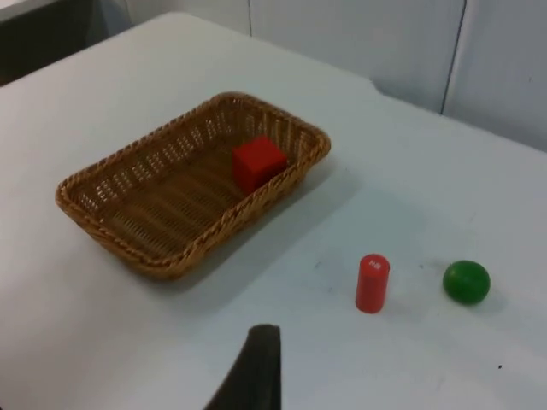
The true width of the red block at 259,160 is 6.6 cm.
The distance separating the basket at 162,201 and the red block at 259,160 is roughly 13.2 cm.
